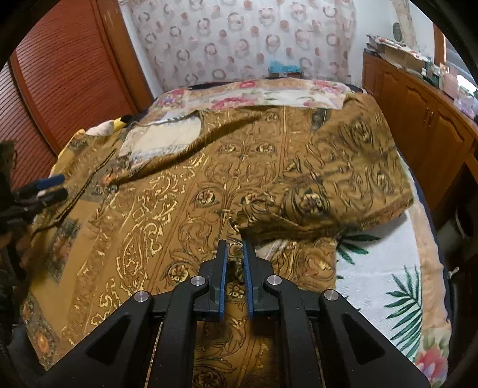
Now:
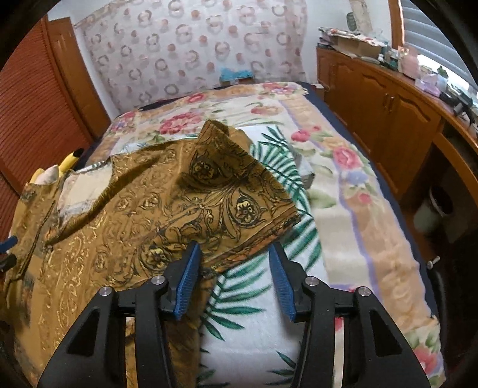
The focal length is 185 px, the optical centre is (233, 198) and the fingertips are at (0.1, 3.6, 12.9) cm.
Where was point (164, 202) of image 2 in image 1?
[282, 150]
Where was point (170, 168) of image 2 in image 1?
[275, 126]
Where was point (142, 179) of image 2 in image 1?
[247, 131]
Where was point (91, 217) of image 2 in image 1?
[182, 158]
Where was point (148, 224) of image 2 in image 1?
[269, 165]
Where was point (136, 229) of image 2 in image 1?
[254, 168]
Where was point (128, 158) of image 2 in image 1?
[224, 113]
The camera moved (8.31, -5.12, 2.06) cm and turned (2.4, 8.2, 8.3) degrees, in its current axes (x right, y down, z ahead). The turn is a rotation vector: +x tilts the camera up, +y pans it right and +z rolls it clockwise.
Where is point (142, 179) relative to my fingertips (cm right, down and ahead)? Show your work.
Same point in image 1: (247, 131)
Lens distortion: too large to triangulate
Depth by eye: about 20.2 cm
Right of the camera: about -11.0 cm
Down from the camera: about -2.2 cm
Offset = (right, down, depth) - fingertips = (-11.0, -2.2, 20.2) - (0.1, 3.6, 12.9) = (-11.1, -5.8, 7.3) cm
Is that point where the fingertips would close? no
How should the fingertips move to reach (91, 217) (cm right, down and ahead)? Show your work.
Same point in image 1: (182, 158)
Lens distortion: too large to triangulate
Depth by eye: about 18.0 cm
Right of the camera: about -17.9 cm
Down from the camera: about 2.4 cm
Offset = (right, down, depth) - fingertips = (-17.9, 2.4, 18.0) - (0.1, 3.6, 12.9) = (-18.0, -1.2, 5.1) cm
Is that point where the fingertips would close? no
